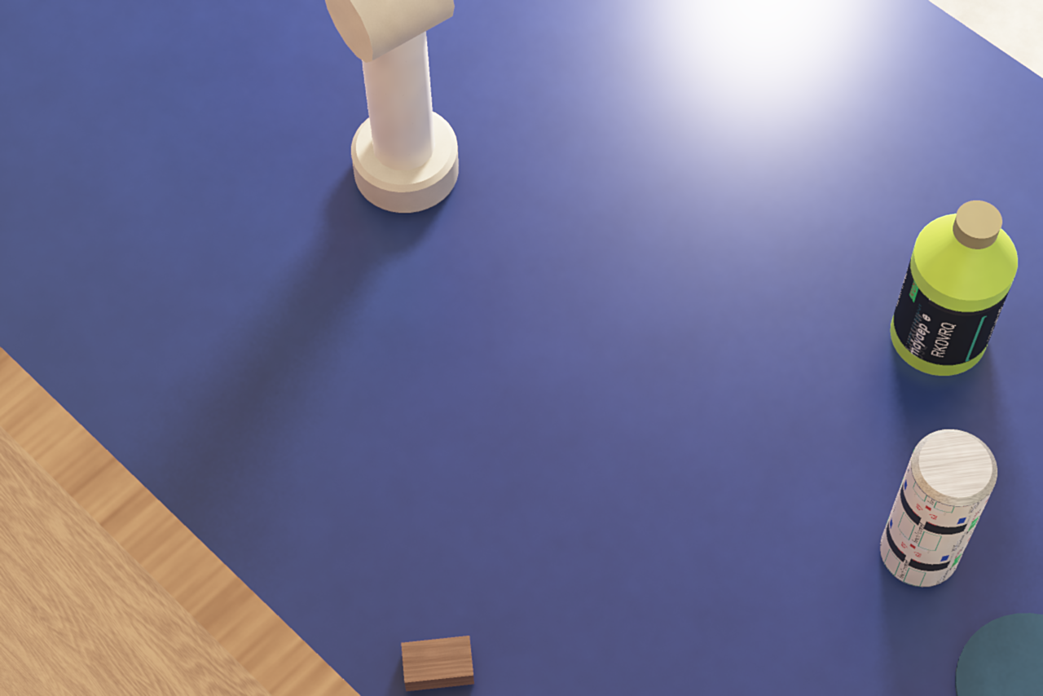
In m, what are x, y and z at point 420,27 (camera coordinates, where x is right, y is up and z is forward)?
(-0.068, 0.214, 1.283)

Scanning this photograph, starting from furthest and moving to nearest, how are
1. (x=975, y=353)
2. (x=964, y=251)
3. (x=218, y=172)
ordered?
(x=218, y=172)
(x=975, y=353)
(x=964, y=251)

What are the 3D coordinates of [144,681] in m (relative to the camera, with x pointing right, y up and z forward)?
(-0.171, -0.151, 0.872)

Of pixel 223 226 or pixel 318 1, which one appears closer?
pixel 223 226

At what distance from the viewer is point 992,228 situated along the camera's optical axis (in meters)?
1.26

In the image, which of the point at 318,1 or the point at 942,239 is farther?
the point at 318,1

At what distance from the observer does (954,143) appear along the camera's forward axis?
147.3 centimetres

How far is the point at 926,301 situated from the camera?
1.31m

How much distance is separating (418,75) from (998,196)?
451 millimetres

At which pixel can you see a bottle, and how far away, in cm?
[954, 290], 128.2 cm

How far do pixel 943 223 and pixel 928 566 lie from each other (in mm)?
230

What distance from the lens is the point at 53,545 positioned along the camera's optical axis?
792 millimetres

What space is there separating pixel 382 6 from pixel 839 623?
50.6 cm

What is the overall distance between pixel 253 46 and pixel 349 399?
0.33 m

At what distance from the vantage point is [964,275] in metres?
1.28

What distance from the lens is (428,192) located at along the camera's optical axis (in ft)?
4.68

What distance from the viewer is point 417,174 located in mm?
1421

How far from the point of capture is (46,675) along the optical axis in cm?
126.0
